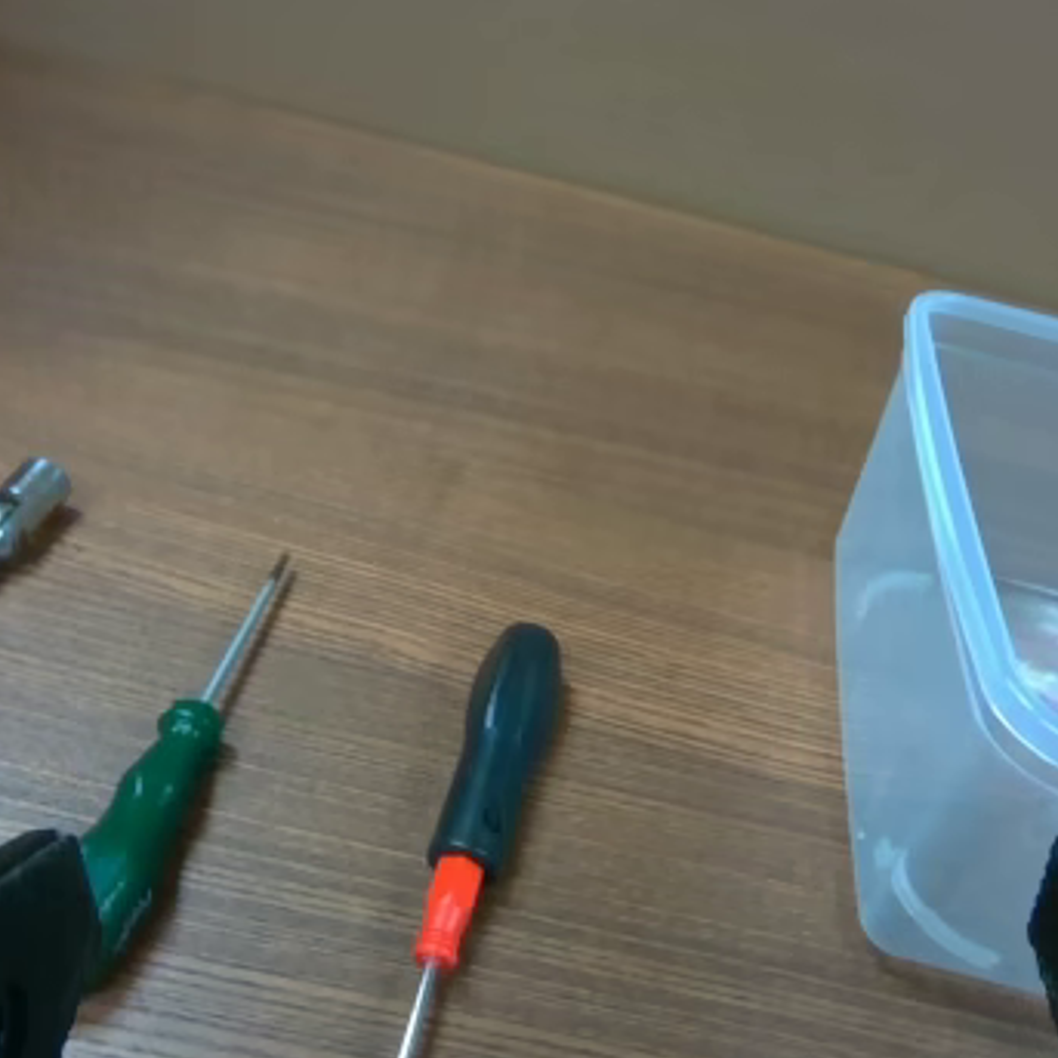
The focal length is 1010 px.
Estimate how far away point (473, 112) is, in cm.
57.2
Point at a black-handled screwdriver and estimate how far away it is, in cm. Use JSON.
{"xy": [519, 680], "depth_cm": 26.9}
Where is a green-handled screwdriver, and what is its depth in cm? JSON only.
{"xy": [134, 834], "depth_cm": 22.1}
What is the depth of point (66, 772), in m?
0.24
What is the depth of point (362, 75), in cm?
57.1
